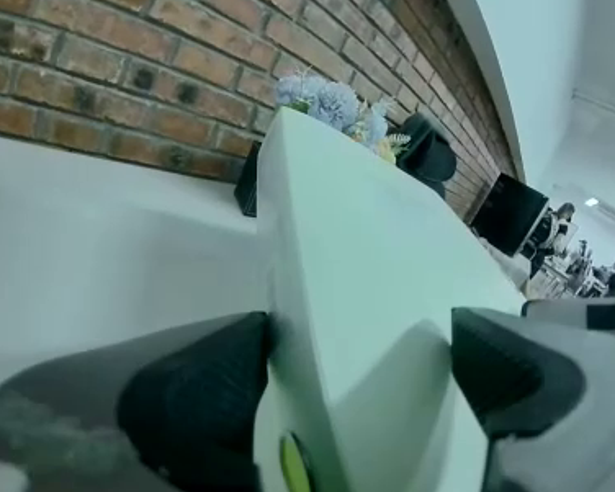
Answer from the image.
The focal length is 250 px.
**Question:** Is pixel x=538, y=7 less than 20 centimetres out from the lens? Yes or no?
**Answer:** No.

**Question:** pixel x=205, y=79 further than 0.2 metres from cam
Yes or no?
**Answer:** Yes.

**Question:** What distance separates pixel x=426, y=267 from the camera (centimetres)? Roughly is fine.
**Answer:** 12 centimetres or so.

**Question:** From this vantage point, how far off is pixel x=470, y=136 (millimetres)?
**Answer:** 931 millimetres or so.

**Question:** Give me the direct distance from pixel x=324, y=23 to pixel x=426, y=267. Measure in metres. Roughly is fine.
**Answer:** About 0.51 metres apart.

